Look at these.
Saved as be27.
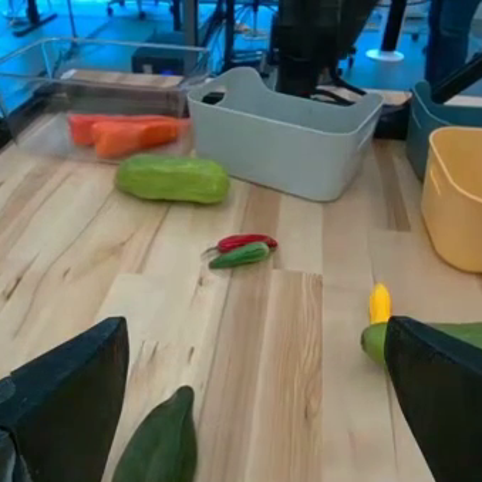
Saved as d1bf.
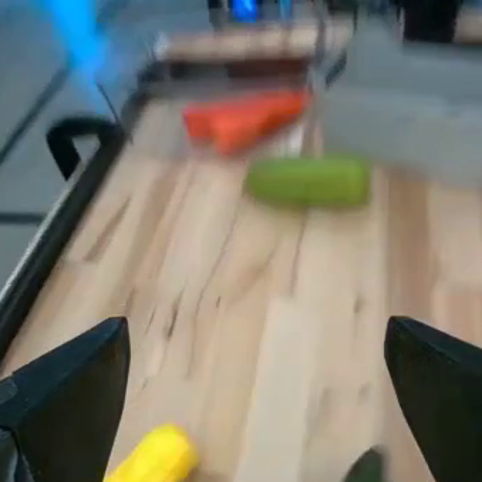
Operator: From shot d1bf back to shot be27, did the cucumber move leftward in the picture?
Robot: yes
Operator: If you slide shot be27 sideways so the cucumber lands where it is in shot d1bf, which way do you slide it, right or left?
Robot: right
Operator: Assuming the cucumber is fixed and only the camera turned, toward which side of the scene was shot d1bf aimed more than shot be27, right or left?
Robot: left
